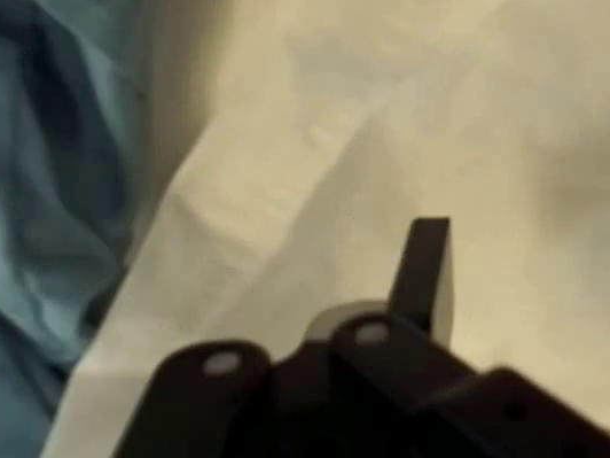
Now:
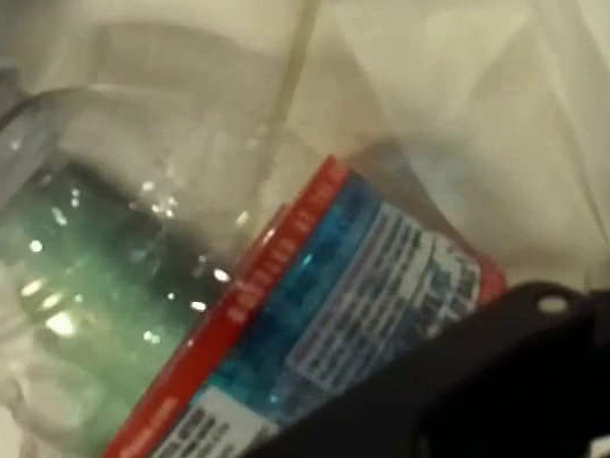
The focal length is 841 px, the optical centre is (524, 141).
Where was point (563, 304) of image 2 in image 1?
on the gripper
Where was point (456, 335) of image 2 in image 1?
on the gripper
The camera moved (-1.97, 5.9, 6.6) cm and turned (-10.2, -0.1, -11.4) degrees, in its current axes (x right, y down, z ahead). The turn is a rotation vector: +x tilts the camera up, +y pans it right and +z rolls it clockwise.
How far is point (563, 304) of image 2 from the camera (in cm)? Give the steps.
Same point in image 1: it moves with the camera, so can't triangulate
Depth ≈ 12.0 cm
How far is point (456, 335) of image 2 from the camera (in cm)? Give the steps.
Same point in image 1: it moves with the camera, so can't triangulate
Depth ≈ 11.3 cm
